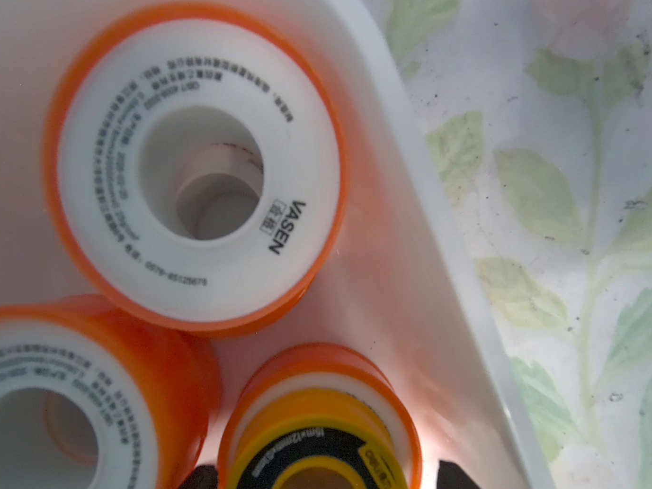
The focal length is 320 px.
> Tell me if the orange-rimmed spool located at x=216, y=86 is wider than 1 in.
Yes
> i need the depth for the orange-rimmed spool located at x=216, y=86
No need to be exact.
3 in
